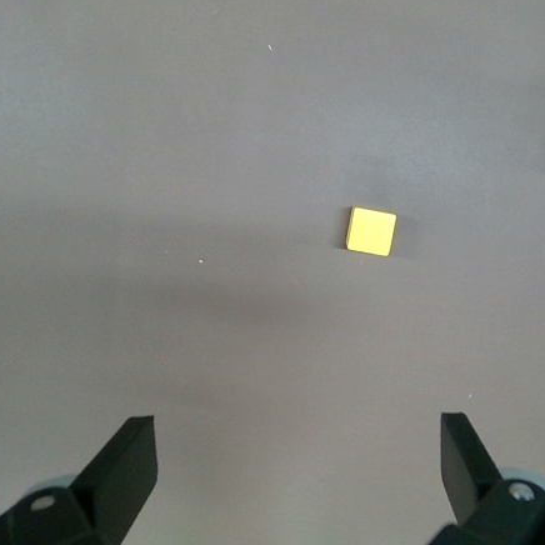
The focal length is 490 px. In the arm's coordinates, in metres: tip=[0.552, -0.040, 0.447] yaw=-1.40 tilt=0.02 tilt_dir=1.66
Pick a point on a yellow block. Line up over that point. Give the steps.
Yellow block: at (370, 233)
Going straight down, the gripper lands at: (325, 253)
Error right in the image ≈ 0.054 m
Error up in the image ≈ 0.029 m
Image right, in the arm's axes = (cos(yaw), sin(yaw)) = (cos(-1.40), sin(-1.40)) = (0.170, -0.985)
Image up, in the arm's axes = (-sin(yaw), cos(yaw)) = (0.985, 0.170)
Move = error right × image right + error up × image up = 0.054 × (0.170, -0.985) + 0.029 × (0.985, 0.170) = (0.038, -0.048) m
New position = tip + move = (0.552, -0.040) + (0.038, -0.048) = (0.590, -0.088) m
Distance to move = √(0.038² + (-0.048)²) = 0.061 m
Already lined up (within 0.02 m)? 0.061 ≥ 0.02, so no
